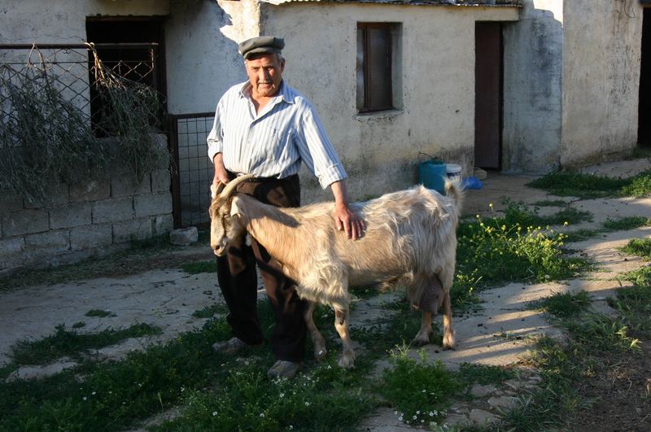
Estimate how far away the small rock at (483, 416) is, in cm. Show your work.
Opposite edges: (469, 412), (497, 419)
Actual size: about 16.5 cm
Size in the image = sqrt((497 - 469)^2 + (419 - 412)^2) = 29 px
Focal length: about 810 px
Distance = focal length * actual size / size in the image = 810 * 16.5 / 29 = 460.9 cm
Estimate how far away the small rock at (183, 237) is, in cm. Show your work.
Opposite edges: (169, 239), (198, 234)
Actual size: about 32.0 cm
Size in the image = sqrt((198 - 169)^2 + (239 - 234)^2) = 29 px
Distance = focal length * actual size / size in the image = 810 * 32.0 / 29 = 893.8 cm
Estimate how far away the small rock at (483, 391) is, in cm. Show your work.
Opposite edges: (469, 389), (497, 391)
Actual size: about 16.7 cm
Size in the image = sqrt((497 - 469)^2 + (391 - 389)^2) = 28 px
Distance = focal length * actual size / size in the image = 810 * 16.7 / 28 = 483.1 cm
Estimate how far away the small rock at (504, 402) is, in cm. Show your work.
Opposite edges: (487, 401), (516, 402)
Actual size: about 17.1 cm
Size in the image = sqrt((516 - 487)^2 + (402 - 401)^2) = 29 px
Distance = focal length * actual size / size in the image = 810 * 17.1 / 29 = 477.6 cm
